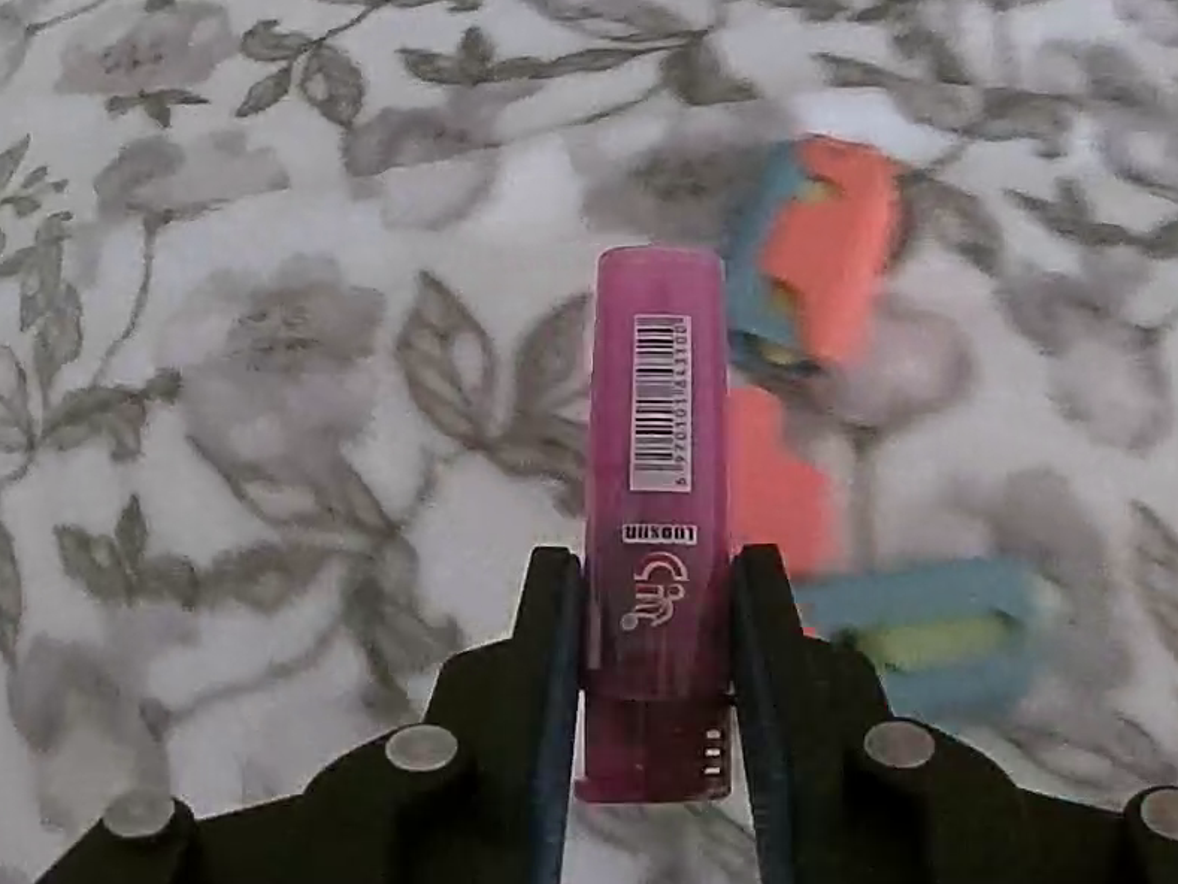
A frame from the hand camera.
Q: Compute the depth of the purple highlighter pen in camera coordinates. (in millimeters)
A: 133
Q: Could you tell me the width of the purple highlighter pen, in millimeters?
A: 19
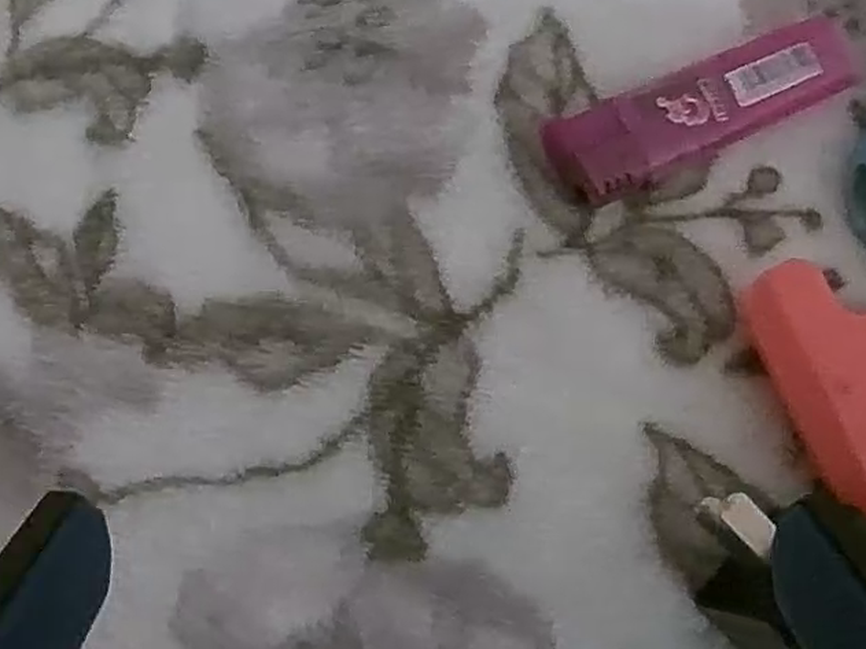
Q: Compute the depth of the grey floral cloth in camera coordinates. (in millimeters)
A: 167
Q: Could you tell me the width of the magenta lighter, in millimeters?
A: 19
